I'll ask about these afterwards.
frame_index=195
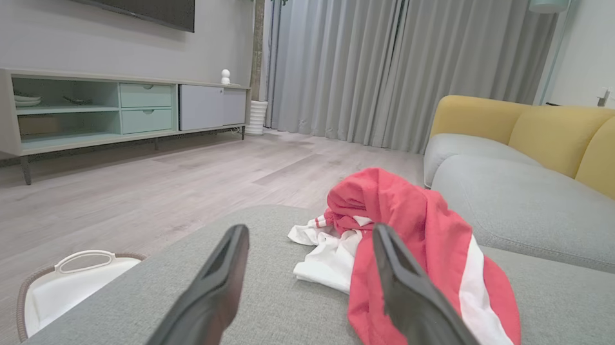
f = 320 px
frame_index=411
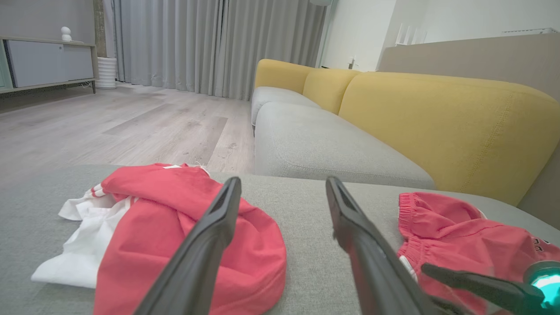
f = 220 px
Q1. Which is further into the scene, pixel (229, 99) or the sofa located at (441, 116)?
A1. Pixel (229, 99)

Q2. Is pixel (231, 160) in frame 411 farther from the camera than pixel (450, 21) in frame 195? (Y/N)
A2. N

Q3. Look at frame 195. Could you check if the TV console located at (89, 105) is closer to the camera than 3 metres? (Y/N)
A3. Y

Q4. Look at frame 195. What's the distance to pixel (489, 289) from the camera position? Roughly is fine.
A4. Around 0.3 metres

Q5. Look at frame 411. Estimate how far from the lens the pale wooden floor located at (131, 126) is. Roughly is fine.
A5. Around 1.6 metres

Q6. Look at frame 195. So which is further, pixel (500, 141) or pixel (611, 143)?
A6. Pixel (500, 141)

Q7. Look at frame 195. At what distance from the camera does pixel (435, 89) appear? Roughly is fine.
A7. Around 3.5 metres

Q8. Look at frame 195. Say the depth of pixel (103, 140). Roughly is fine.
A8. Around 1.7 metres

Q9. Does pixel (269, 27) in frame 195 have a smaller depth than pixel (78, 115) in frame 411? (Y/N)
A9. N

